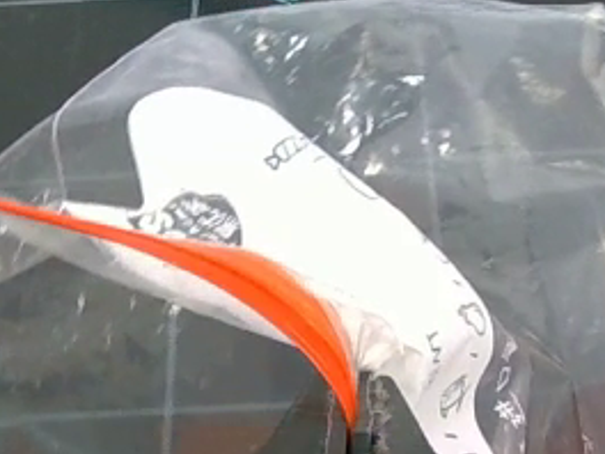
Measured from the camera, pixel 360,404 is 13 cm away.
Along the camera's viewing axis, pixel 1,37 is 44 cm out.
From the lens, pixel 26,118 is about 41 cm away.
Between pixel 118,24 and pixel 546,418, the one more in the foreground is pixel 546,418.
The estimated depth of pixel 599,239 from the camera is 35 cm.
